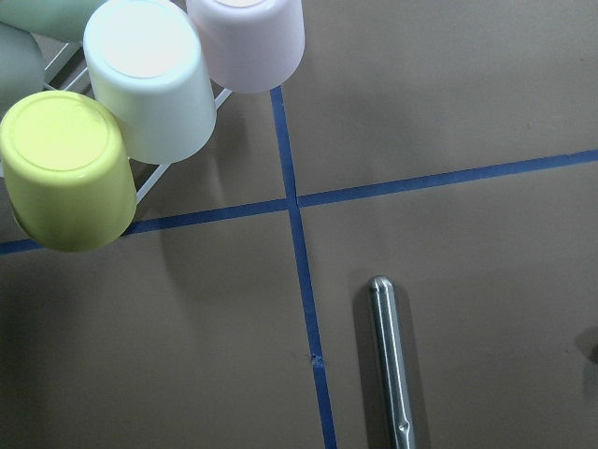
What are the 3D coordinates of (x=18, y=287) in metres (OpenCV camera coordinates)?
(-0.241, 0.052, 0.371)

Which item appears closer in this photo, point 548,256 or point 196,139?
point 196,139

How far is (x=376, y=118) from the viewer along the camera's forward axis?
366 mm

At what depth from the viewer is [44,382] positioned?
1.213ft

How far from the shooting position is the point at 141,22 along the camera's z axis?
0.717 ft

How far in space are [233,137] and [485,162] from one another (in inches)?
8.39

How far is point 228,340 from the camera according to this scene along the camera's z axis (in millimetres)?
367

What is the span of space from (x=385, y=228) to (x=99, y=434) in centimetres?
29.9

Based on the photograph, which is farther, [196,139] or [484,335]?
[484,335]

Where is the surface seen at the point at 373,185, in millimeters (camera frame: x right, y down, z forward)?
(62, -35, 366)

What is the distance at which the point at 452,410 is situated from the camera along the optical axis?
36.2cm

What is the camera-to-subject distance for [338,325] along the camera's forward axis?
365 mm

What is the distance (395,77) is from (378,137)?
5.2 centimetres

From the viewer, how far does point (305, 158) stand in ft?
1.205

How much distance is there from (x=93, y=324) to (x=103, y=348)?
22mm

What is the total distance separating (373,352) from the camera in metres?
0.364

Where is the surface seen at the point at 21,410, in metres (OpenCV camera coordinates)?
(-0.238, 0.157, 0.370)

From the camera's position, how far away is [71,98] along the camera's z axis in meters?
0.228

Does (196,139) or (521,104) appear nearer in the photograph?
(196,139)

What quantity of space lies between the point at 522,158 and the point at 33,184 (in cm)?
35.3

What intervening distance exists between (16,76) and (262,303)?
0.782 feet
